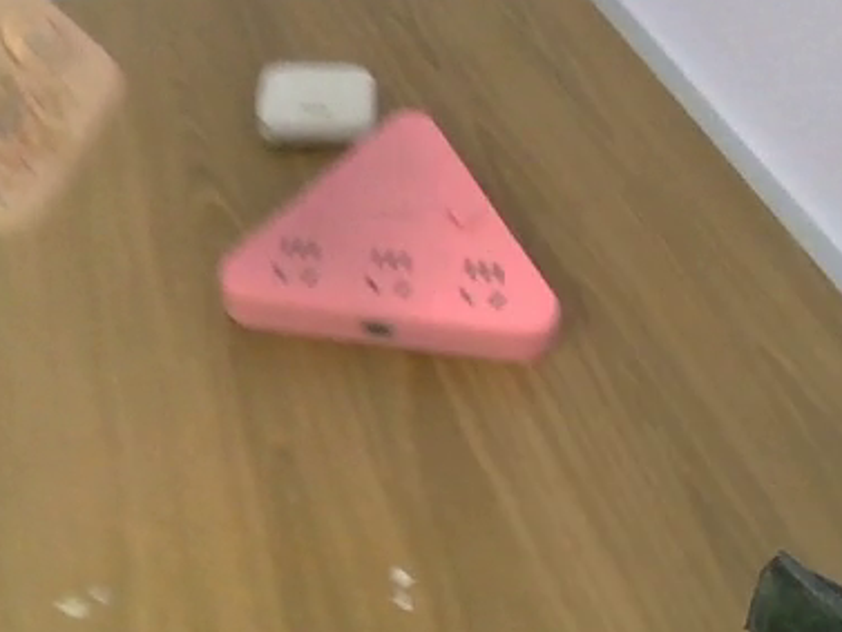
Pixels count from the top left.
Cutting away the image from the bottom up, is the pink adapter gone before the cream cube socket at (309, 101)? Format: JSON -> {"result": "yes"}
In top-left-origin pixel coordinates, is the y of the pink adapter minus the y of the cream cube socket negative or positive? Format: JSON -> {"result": "positive"}
